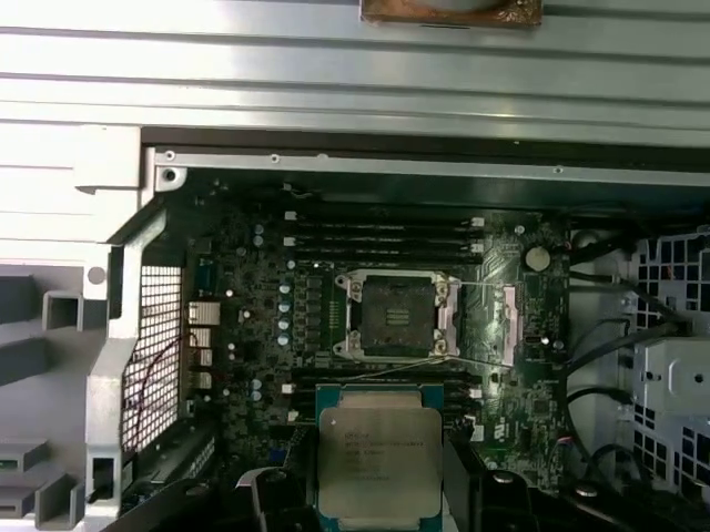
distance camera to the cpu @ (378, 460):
15 centimeters
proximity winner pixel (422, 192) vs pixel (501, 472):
Pixel (501, 472)
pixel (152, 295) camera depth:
27 centimeters
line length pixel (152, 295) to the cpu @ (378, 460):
19 centimeters
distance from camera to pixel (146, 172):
21 centimeters
